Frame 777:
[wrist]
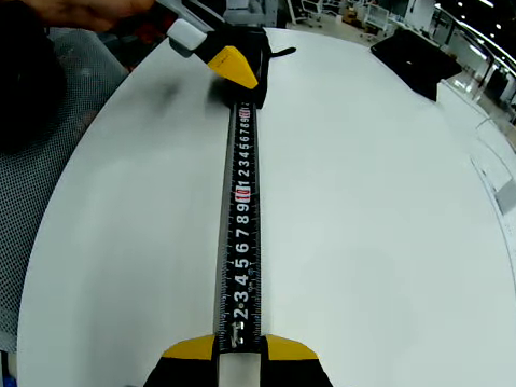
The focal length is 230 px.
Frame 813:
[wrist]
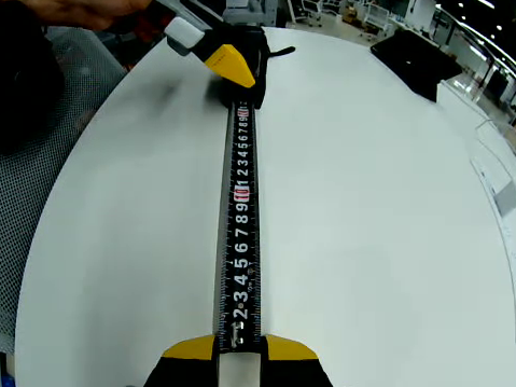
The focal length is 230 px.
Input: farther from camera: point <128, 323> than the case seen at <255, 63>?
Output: Nope
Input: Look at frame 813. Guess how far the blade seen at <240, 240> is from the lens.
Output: The blade seen at <240, 240> sits about 13.2 cm away.
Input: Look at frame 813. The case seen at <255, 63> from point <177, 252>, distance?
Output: Somewhere around 19.1 cm.
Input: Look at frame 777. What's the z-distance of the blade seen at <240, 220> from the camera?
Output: Depth: 14.0 cm.
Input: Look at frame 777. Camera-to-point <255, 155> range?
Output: 18.2 cm.
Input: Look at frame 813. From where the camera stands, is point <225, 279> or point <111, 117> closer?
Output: Pretty sure it's point <225, 279>.
